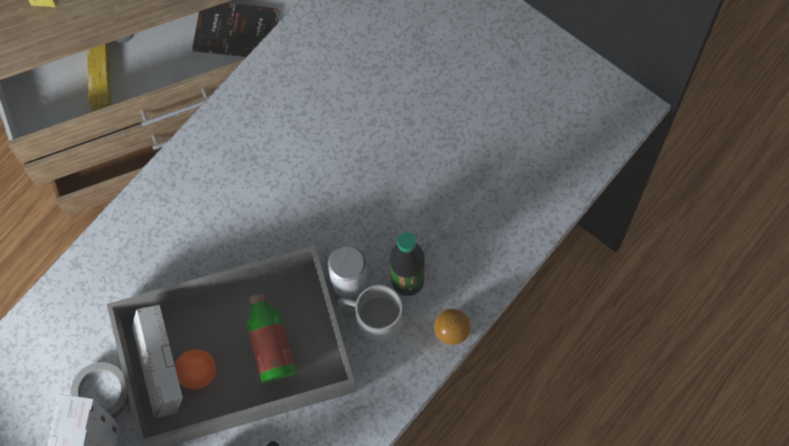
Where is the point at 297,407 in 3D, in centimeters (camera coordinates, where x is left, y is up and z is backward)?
(17.1, -32.4, -256.1)

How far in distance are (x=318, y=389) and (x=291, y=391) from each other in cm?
9.0

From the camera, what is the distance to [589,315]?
354.0 centimetres

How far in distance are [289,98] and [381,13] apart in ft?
0.82

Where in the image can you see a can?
[348,271]

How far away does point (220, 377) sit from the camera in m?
2.59

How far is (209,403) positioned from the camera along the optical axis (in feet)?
8.45

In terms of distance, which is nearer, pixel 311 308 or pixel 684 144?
pixel 311 308

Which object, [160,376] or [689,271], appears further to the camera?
[689,271]

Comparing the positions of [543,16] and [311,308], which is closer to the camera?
[311,308]

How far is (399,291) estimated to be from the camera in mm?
2621

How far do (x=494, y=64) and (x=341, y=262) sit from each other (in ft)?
1.74

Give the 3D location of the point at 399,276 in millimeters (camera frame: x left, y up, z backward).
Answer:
(-9, -93, -2531)

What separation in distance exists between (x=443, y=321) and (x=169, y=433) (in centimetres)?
51.0

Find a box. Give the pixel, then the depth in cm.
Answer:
(156, 361), 249.9 cm

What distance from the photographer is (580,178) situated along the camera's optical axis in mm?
2705

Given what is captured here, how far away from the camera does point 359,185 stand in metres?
2.71

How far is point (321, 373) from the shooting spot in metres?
2.59

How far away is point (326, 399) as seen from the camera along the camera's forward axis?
2.56m
